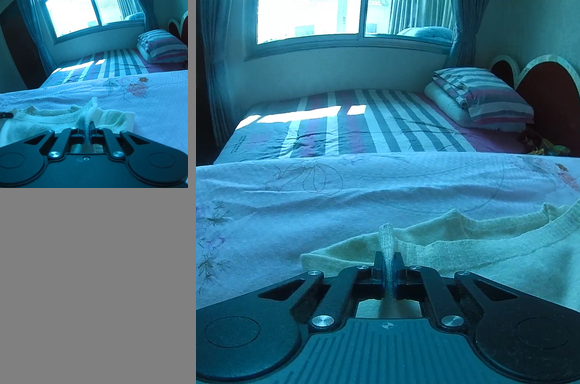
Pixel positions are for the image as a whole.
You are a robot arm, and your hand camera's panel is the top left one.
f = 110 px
Between the dark wardrobe seen at (x=22, y=48) and point (x=114, y=24), the distance is 1.87 metres.
Between point (x=121, y=95) and the floral sheet seen at (x=162, y=101), the distance is 0.10 metres.
Between point (x=62, y=138) and point (x=127, y=58), the distance is 1.33 metres.
Between point (x=31, y=23) and point (x=3, y=49), the distance is 1.11 metres.
Of point (x=114, y=24) and point (x=77, y=55), the one in front from the camera's view is point (x=114, y=24).
Relative to the camera, the floral sheet seen at (x=162, y=101) sits at a depth of 0.21 metres.
The depth of the dark wardrobe seen at (x=22, y=48) is 1.77 metres.
